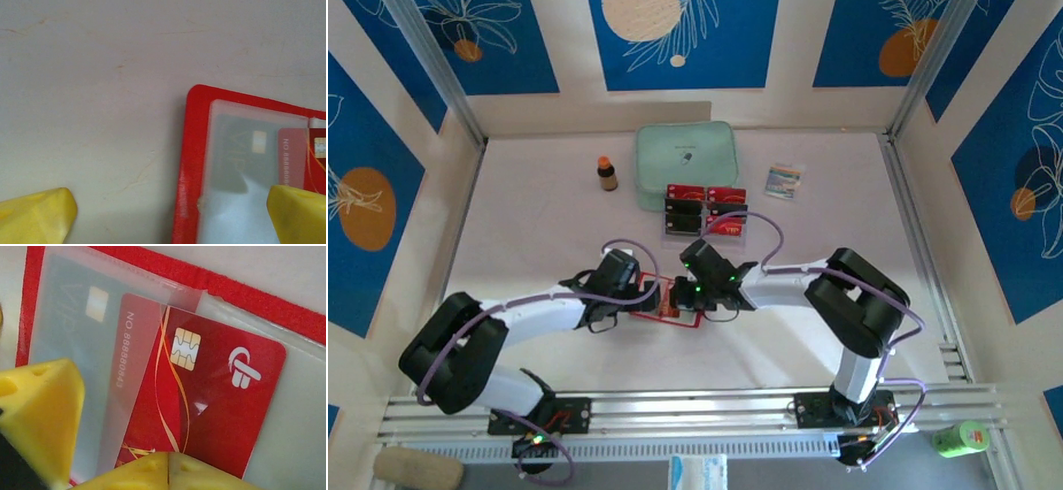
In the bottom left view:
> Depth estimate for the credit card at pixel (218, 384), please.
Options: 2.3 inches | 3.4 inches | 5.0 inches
3.4 inches
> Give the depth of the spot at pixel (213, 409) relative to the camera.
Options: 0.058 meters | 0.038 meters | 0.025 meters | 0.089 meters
0.089 meters
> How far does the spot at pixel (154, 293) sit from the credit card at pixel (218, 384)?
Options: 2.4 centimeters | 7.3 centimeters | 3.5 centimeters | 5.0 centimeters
3.5 centimeters
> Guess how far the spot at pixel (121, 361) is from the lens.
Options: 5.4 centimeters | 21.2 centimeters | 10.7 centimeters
10.7 centimeters
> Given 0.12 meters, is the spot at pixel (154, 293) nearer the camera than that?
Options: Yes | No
Yes
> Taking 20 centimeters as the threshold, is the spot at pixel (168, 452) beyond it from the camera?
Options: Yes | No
No
